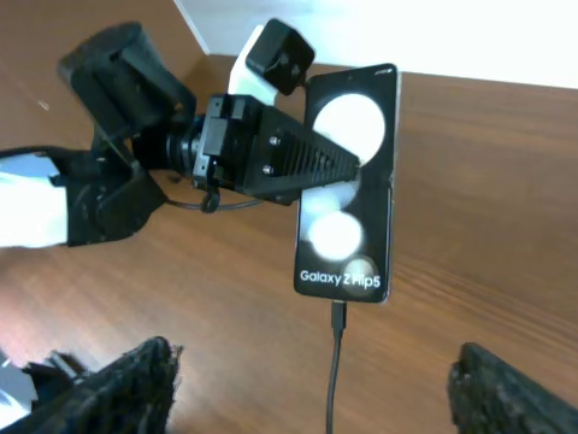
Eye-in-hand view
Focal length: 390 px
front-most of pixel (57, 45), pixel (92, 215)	pixel (92, 215)
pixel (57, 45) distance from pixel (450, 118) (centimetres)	79.0
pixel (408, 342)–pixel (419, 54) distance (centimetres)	52.6
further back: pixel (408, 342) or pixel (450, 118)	pixel (450, 118)
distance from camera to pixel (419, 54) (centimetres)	70.7
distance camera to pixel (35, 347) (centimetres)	66.2
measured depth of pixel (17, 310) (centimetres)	73.3
